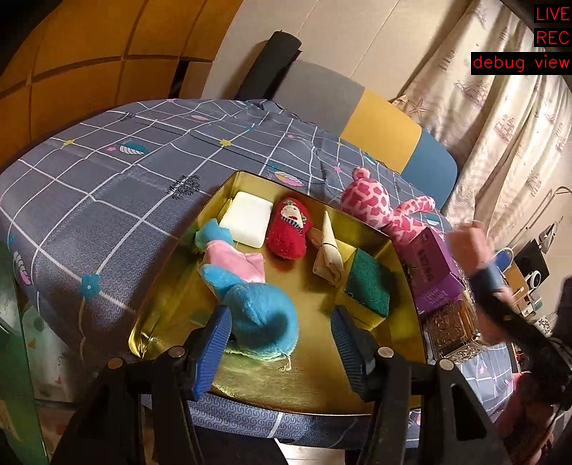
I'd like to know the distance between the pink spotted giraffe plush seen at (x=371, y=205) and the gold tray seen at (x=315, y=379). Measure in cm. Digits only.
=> 27.9
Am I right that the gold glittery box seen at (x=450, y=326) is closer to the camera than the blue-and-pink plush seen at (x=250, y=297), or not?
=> no
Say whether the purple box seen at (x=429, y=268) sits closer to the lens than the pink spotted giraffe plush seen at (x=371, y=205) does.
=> yes
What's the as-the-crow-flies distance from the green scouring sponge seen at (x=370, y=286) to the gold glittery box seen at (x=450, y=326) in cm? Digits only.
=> 14.2
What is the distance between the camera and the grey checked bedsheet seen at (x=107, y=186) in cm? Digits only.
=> 23.3
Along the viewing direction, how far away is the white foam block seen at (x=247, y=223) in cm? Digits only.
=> 27.0
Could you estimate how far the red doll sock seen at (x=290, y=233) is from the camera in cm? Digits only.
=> 27.7
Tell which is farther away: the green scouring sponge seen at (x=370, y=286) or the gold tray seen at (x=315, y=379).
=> green scouring sponge
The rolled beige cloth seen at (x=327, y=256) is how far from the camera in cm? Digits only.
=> 26.5
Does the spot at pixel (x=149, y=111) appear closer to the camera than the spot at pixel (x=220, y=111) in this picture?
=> yes
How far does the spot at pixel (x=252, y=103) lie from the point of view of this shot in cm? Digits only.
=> 87.2
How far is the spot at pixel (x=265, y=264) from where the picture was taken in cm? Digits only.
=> 26.3
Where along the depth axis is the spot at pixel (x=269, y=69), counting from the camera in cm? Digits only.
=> 85.0
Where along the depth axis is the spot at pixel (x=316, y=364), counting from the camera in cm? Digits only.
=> 20.1
